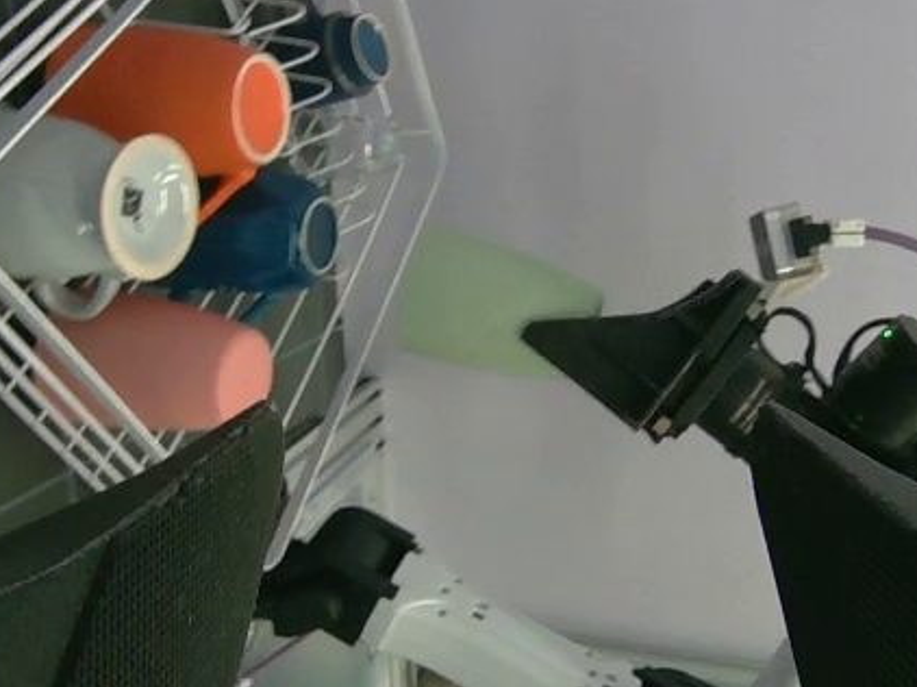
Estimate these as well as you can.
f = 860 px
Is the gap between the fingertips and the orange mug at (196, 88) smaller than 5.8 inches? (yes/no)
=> no
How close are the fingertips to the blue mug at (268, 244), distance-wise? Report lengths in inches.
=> 14.6
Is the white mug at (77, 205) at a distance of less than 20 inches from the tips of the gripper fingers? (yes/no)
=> yes
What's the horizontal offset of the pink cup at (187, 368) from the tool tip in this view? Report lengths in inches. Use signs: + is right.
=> -6.8
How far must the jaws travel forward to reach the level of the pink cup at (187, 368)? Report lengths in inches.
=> 6.9
